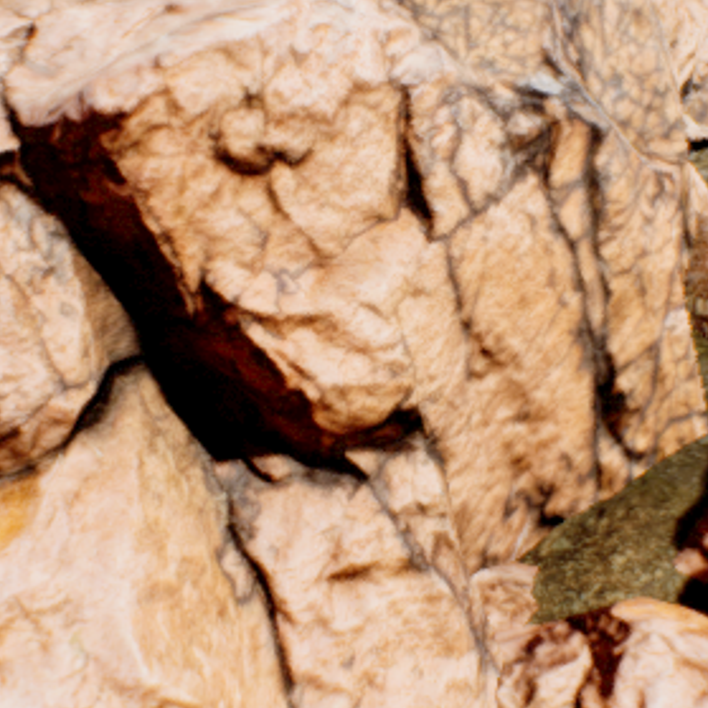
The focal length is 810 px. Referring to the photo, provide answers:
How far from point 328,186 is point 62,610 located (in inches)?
366

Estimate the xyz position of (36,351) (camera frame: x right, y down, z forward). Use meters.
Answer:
(-5.98, -0.10, 15.37)

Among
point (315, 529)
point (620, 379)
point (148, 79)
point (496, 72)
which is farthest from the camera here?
point (620, 379)

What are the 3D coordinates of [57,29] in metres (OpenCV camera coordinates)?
(-7.39, -8.13, 19.73)

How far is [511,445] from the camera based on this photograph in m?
20.6

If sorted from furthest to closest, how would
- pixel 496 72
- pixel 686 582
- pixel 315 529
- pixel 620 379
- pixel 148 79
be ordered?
1. pixel 620 379
2. pixel 686 582
3. pixel 496 72
4. pixel 315 529
5. pixel 148 79

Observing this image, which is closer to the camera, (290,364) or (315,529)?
(290,364)

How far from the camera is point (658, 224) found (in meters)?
21.7

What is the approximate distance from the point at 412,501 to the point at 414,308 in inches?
165

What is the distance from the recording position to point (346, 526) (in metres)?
17.4

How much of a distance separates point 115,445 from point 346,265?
595cm

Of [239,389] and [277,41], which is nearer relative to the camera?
[277,41]

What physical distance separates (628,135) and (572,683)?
1416 centimetres

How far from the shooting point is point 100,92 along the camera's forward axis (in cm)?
1443

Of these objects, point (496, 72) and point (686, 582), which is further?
point (686, 582)

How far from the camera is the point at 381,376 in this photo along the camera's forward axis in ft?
54.8

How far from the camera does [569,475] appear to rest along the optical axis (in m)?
22.5

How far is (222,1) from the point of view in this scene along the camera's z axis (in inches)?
778

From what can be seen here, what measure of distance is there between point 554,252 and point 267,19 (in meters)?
8.53

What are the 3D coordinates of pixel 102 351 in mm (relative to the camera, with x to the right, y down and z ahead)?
(-5169, -106, 16778)

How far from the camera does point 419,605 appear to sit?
17.3 meters

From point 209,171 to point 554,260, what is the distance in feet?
28.2

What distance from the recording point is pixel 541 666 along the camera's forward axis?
59.4 feet
